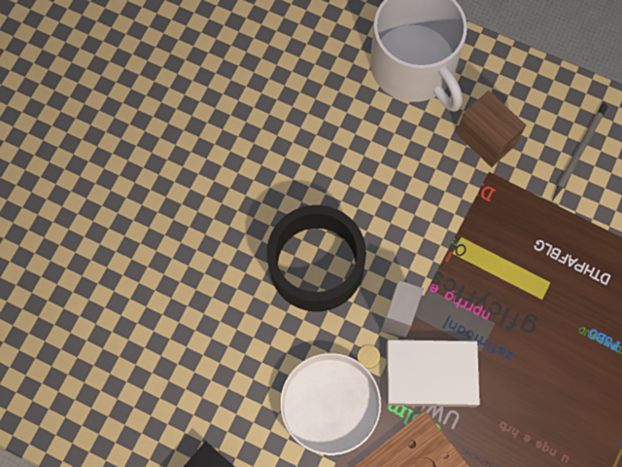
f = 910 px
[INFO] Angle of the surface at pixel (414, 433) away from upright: 90 degrees
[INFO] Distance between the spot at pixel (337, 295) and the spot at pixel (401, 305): 6cm
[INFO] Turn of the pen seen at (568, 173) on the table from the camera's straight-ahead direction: 33 degrees
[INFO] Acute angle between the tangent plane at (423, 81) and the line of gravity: 0 degrees
